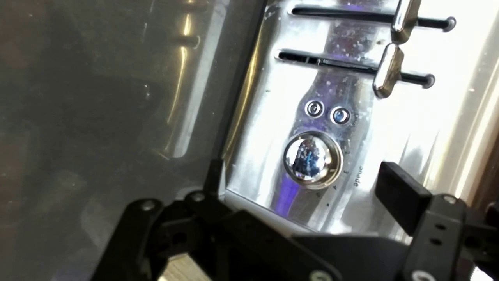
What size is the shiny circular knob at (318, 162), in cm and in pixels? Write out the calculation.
True span ≈ 4.0 cm
Endpoints: (286, 146), (338, 172)
Span in the image = √((338 − 286)² + (172 − 146)²) = 58 px
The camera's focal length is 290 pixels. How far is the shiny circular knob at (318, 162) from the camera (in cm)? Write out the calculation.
Depth = focal length × true span / span in the image = 290 × 4.0 / 58 = 20.0 cm
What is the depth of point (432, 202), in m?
0.114
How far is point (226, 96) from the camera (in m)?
0.264
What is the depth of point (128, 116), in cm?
19.9
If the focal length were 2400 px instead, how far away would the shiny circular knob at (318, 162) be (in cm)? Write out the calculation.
Depth = focal length × true span / span in the image = 2400 × 4.0 / 58 = 165.5 cm
